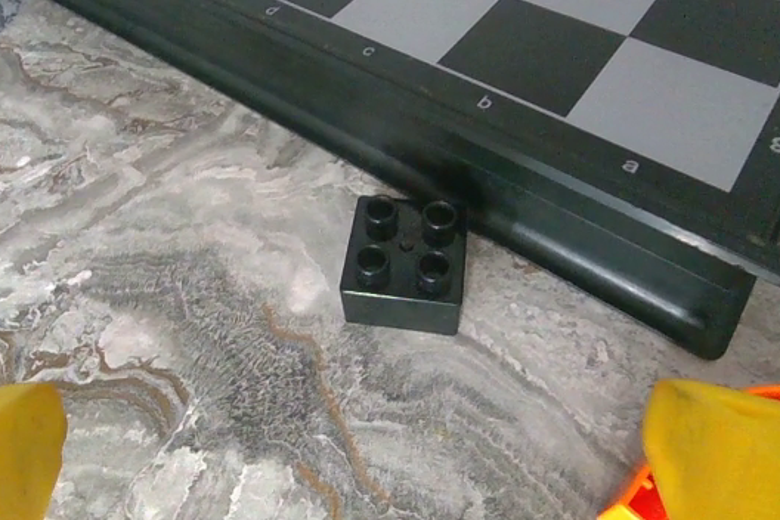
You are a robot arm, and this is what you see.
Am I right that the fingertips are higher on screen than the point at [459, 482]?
Yes.

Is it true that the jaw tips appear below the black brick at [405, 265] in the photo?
Yes.

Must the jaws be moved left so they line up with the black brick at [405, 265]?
No.

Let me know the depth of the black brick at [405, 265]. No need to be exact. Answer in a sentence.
The black brick at [405, 265] is at a depth of 16 centimeters.

